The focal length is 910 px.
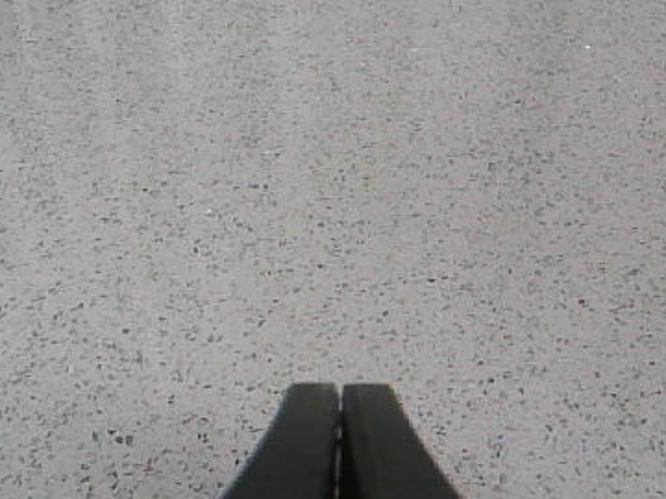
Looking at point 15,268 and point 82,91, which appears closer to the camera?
point 15,268

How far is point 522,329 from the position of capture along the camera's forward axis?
13.86 inches

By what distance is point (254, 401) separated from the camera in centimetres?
33.0

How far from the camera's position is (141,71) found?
0.48 m

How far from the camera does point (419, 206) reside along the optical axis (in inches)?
15.89

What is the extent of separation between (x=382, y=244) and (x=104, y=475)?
147mm

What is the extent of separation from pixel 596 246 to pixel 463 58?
150 mm

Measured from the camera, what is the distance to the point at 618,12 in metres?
0.52

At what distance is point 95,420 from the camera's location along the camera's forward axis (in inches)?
12.79

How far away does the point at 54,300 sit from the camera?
0.36 metres

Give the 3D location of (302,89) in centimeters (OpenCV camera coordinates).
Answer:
(-1.6, -8.2, 46.7)

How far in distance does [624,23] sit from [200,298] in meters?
0.30

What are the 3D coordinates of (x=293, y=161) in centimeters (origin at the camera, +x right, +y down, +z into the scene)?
(-1.9, -4.1, 42.6)

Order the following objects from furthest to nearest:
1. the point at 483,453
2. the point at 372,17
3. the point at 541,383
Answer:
the point at 372,17 > the point at 541,383 > the point at 483,453

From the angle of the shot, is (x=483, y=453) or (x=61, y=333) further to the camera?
(x=61, y=333)

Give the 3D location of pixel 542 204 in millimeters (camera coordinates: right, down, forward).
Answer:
(93, -20, 404)

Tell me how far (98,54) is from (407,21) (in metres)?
0.17

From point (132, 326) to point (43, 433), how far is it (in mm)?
54

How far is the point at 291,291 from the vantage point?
1.206 feet

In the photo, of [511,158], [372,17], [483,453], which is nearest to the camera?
[483,453]

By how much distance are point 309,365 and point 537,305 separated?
0.09 metres

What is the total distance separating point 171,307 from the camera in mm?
362

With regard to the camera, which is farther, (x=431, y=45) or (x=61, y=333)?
(x=431, y=45)
